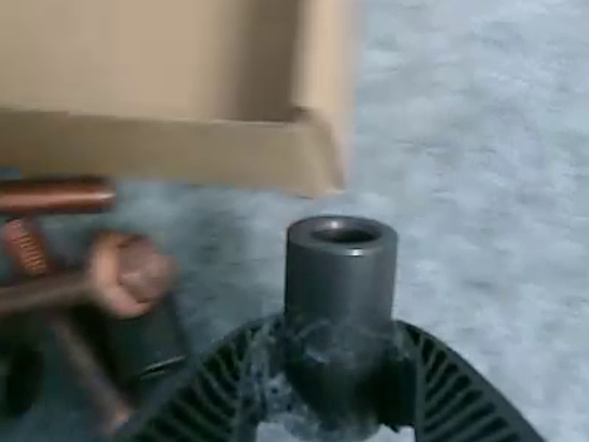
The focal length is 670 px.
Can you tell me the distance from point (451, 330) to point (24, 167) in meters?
0.125

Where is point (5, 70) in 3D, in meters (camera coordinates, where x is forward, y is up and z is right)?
(0.205, 0.043, -0.083)

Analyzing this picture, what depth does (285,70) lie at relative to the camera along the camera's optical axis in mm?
193

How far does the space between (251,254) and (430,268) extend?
0.048 metres

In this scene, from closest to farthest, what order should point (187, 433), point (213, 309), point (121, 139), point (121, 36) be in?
point (187, 433) → point (121, 139) → point (213, 309) → point (121, 36)

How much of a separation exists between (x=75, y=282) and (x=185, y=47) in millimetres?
76

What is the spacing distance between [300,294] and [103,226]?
0.339ft

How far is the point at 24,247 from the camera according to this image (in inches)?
7.31

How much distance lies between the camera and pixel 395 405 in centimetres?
10.8

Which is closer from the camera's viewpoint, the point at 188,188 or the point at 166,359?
the point at 166,359

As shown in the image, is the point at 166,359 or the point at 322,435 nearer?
the point at 322,435

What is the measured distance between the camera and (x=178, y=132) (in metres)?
0.147

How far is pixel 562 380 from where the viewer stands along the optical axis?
6.47 inches

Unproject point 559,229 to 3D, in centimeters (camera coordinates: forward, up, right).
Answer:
(17.4, -0.2, 7.1)

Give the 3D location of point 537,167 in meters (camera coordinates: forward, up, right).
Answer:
(0.179, 0.015, 0.067)

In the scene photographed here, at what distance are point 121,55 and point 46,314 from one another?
76 millimetres

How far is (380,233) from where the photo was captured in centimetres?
10.5

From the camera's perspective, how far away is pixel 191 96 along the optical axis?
196mm

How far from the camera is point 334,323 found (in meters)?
0.101

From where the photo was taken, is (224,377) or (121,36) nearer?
(224,377)

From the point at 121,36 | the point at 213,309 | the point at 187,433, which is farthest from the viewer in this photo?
the point at 121,36

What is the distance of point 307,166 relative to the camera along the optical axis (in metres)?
0.160

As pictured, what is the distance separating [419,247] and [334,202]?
2.6 centimetres
